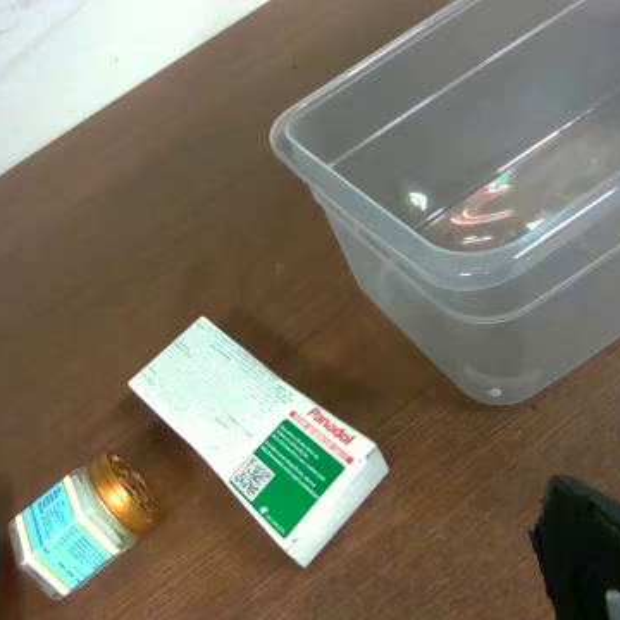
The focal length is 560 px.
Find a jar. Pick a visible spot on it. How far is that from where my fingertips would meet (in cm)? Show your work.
Where the fingertips would meet: pixel (267, 509), depth: about 9.5 cm
Jar: pixel (92, 515), depth: about 22.3 cm
Forward = object depth - fingertip depth = 22.3 - 9.5 = 12.8 cm
Right of the fingertips: about -7.2 cm
Down from the fingertips: about 4.8 cm
Total distance = sqrt(forward^2 + right^2 + down^2) = sqrt(12.8^2 + (-7.2)^2 + 4.8^2) = 15.5 cm
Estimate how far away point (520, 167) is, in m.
0.311
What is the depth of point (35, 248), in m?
0.451
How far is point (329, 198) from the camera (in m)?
0.214
